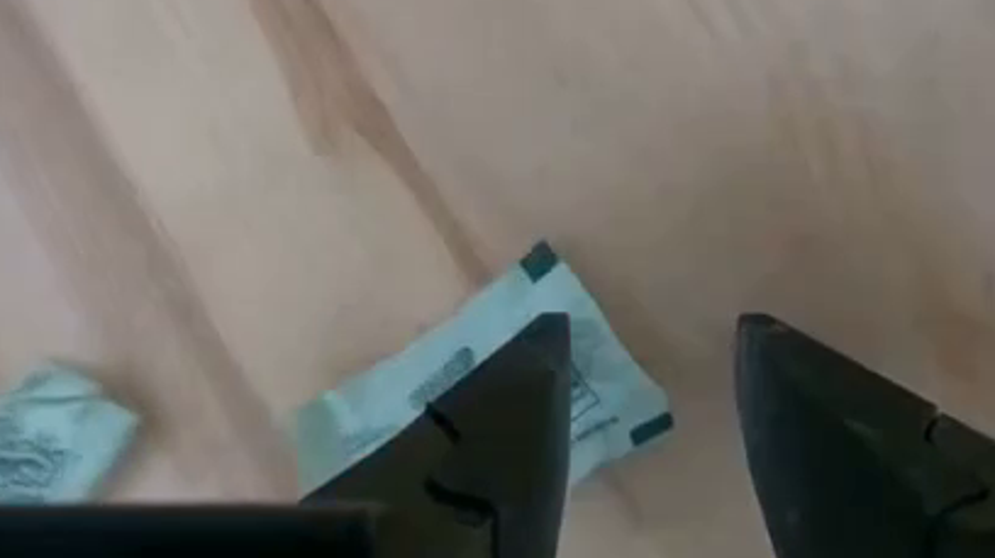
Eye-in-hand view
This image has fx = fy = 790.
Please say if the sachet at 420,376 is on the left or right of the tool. Left.
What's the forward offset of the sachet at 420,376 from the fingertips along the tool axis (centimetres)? Around 1.0cm.
